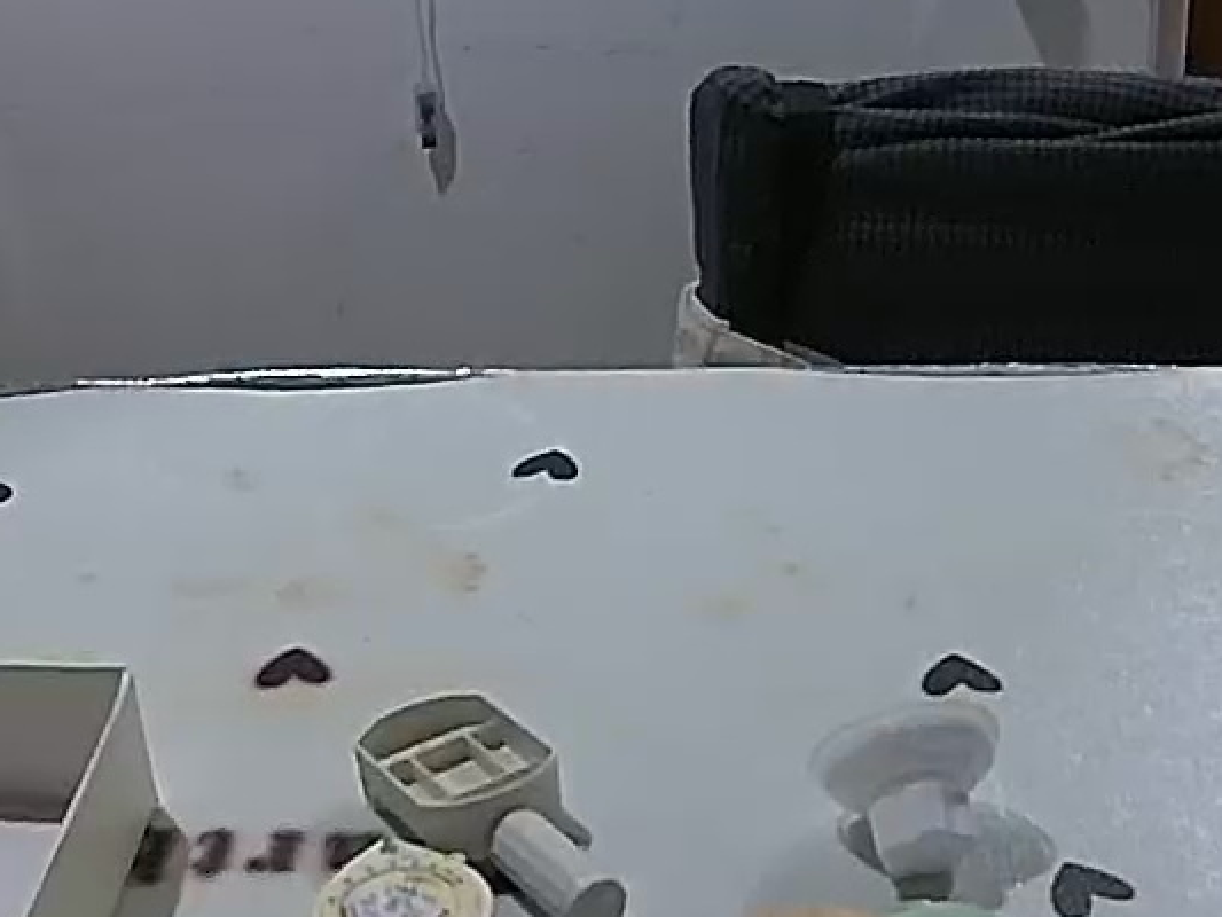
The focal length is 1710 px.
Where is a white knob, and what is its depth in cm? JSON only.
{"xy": [906, 778], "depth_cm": 48.6}
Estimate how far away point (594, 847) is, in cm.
50.6
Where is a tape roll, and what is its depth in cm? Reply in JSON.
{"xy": [402, 915], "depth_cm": 45.0}
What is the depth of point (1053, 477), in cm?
70.6
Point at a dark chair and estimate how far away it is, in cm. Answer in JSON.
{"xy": [1009, 216], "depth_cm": 91.5}
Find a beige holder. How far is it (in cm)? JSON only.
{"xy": [459, 766], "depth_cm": 52.5}
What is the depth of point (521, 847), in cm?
47.7
